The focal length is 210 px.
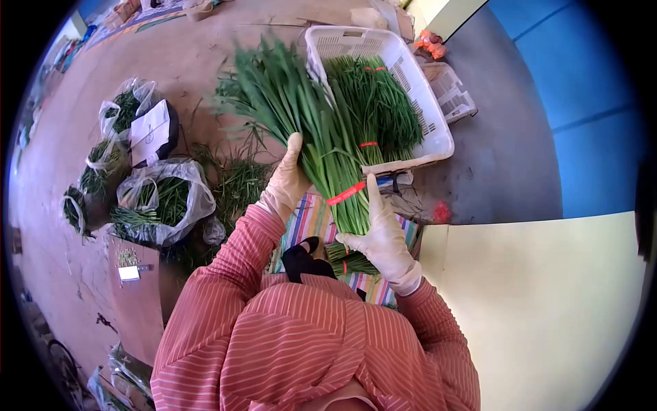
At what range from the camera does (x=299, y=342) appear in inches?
6.86

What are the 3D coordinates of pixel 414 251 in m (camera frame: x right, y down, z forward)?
(0.592, 0.305, 1.395)

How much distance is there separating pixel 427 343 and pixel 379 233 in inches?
8.59

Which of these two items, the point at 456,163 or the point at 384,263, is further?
the point at 456,163

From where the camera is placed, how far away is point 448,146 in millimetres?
702

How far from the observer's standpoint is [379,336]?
243mm

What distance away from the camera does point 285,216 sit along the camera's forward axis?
36.3 centimetres

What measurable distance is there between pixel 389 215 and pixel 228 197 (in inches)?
42.65

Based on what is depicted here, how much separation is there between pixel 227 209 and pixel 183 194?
0.302 metres

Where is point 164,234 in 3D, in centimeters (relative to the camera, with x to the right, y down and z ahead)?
(-83.7, 12.9, 80.3)

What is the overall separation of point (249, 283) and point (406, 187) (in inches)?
53.16

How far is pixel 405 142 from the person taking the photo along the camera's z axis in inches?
34.30

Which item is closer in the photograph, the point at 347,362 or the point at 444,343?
the point at 347,362

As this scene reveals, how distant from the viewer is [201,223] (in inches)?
43.91

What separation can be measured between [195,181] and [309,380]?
1038mm

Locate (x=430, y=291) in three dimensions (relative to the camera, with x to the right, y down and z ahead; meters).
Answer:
(0.166, 0.139, 0.302)

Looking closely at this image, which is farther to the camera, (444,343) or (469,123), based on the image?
(469,123)

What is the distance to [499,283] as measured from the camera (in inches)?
24.09

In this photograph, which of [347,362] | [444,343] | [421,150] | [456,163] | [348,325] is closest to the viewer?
[347,362]

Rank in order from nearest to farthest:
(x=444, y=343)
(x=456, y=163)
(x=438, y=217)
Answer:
(x=444, y=343)
(x=438, y=217)
(x=456, y=163)

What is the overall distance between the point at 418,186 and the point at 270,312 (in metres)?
1.465

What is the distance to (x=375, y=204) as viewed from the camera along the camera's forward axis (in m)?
0.339

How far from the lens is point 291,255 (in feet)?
3.580
